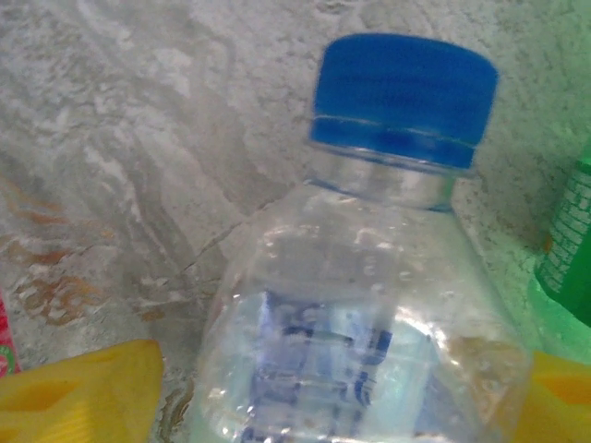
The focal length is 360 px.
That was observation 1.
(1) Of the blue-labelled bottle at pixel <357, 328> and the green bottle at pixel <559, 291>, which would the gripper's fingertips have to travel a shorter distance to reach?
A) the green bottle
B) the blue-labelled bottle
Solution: B
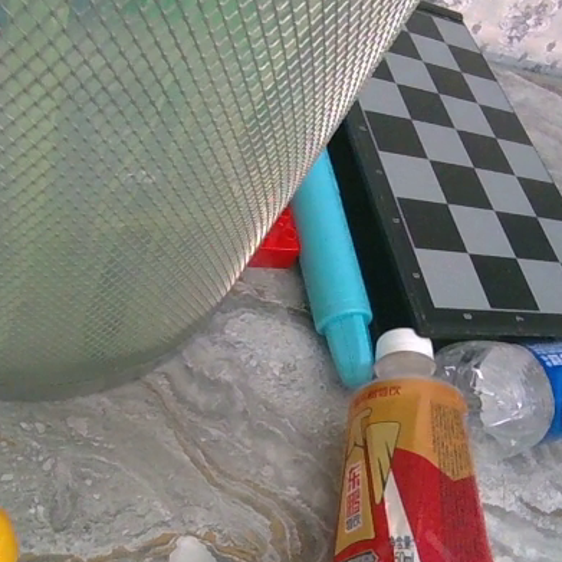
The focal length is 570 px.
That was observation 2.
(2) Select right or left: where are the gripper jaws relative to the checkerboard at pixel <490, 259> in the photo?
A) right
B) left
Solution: B
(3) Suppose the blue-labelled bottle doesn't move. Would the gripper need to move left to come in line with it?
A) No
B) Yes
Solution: A
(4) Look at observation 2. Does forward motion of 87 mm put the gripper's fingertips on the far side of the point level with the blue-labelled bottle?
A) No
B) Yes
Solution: A
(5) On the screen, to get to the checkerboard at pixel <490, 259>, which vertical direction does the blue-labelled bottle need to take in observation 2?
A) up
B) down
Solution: A
